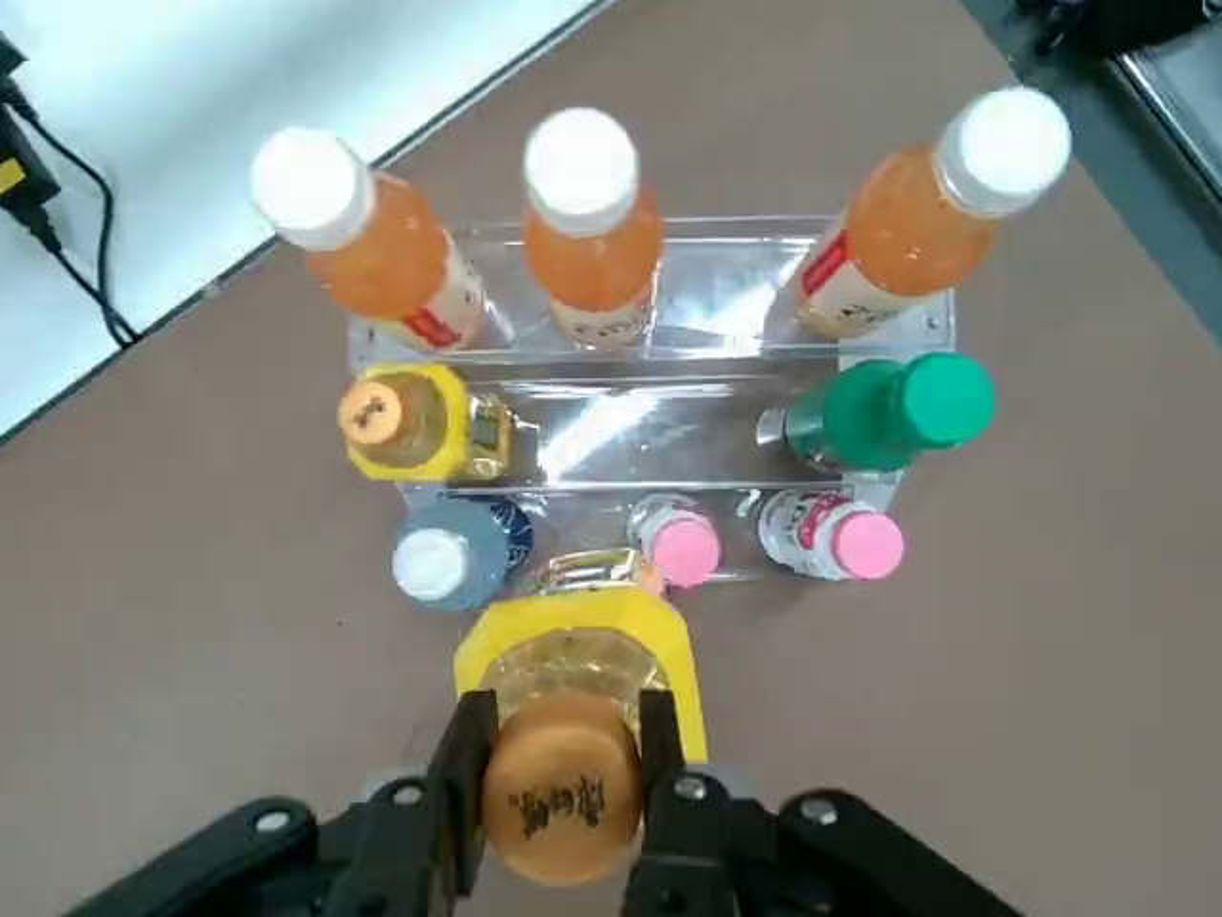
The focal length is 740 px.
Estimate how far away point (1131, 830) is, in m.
0.623
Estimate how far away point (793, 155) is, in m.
0.641
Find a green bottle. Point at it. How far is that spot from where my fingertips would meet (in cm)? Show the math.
Where the fingertips would meet: pixel (572, 720), depth ≈ 15.6 cm
Green bottle: pixel (881, 411), depth ≈ 37.5 cm
Ahead = object depth - fingertip depth = 37.5 - 15.6 = 21.9 cm
Right of the fingertips ≈ 14.5 cm
Down from the fingertips ≈ -8.0 cm
Distance = √(ahead² + right² + down²) = √(21.9² + 14.5² + (-8.0)²) = 27.5 cm
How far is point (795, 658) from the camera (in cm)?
62.9
